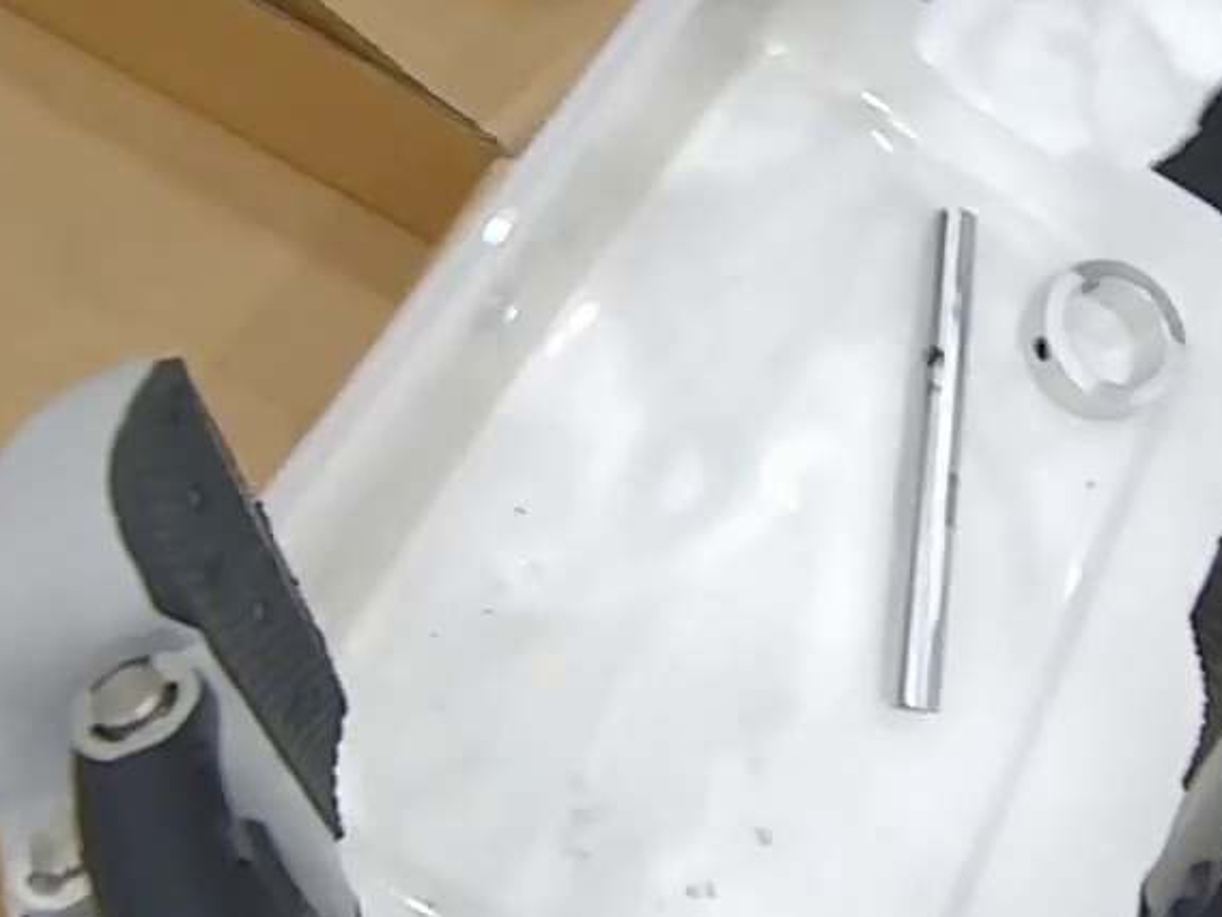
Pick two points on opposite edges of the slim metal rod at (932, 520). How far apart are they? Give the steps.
Actual size ≈ 15.2 cm
Endpoints: (918, 711), (955, 209)
Size in pixels = √((955 - 918)² + (711 - 209)²) = 503 px
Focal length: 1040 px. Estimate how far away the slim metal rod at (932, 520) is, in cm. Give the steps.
Depth = focal length × actual size / size in pixels = 1040 × 15.2 / 503 = 31.4 cm
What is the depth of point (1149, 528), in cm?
31.9
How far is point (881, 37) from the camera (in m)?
0.340
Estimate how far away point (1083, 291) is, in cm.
32.7
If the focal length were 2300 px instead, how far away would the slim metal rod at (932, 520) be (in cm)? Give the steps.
Depth = focal length × actual size / size in pixels = 2300 × 15.2 / 503 = 69.5 cm
